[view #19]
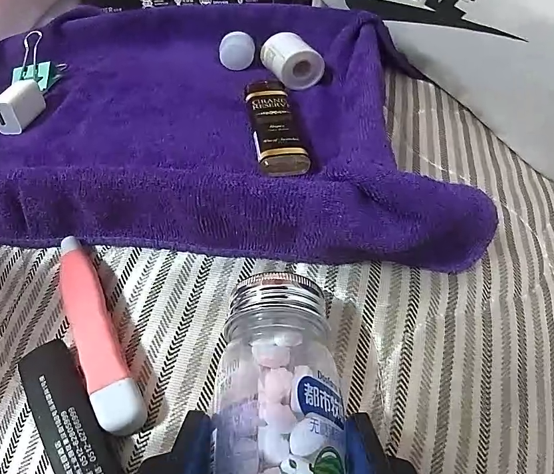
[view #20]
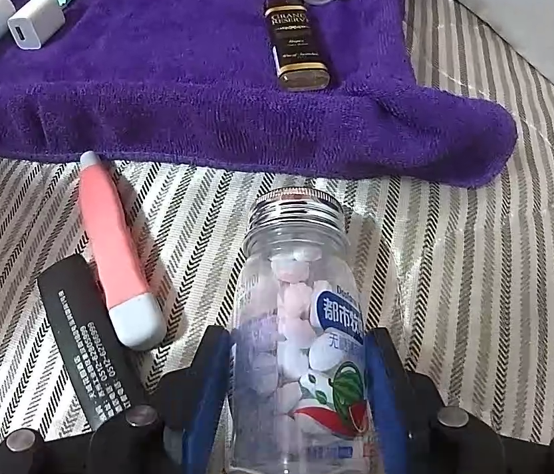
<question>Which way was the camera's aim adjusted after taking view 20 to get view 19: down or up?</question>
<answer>up</answer>
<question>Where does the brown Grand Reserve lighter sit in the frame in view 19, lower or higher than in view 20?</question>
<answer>lower</answer>
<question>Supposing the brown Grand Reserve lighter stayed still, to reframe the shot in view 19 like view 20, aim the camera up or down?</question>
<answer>down</answer>
